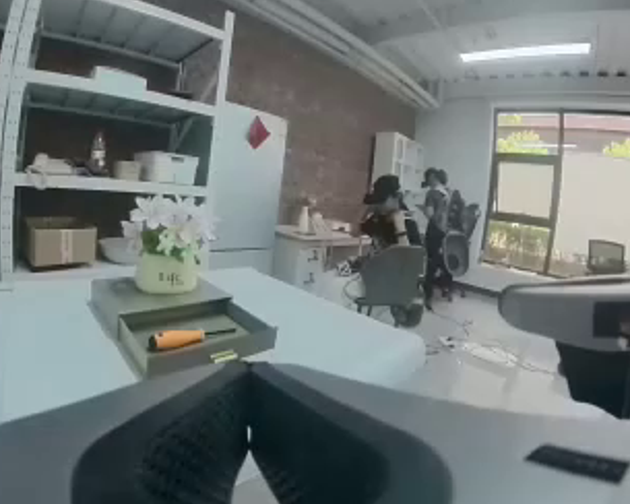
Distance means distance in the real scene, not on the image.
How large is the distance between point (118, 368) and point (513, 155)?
5.11 metres

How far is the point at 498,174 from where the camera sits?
429.9 centimetres

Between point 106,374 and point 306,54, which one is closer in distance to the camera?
point 106,374

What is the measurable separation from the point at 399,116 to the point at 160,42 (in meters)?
3.67

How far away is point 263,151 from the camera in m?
1.80

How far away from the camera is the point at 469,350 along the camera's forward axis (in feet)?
8.15

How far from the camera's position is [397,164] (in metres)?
3.83

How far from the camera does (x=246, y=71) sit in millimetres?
2241

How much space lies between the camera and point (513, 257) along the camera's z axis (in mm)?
4312

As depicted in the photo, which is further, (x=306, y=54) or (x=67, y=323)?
(x=306, y=54)

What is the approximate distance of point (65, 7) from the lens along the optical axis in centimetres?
86.2

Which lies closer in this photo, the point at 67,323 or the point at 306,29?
the point at 67,323

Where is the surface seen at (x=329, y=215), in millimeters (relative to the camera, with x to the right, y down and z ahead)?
(163, -390, 3422)

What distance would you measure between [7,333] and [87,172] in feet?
3.36

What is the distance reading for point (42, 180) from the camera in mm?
882

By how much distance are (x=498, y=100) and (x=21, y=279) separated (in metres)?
5.46

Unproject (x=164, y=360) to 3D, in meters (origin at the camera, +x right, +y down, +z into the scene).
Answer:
(-0.197, 0.153, 0.382)

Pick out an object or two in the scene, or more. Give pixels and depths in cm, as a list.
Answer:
- screwdriver [178, 337]: 45.7 cm
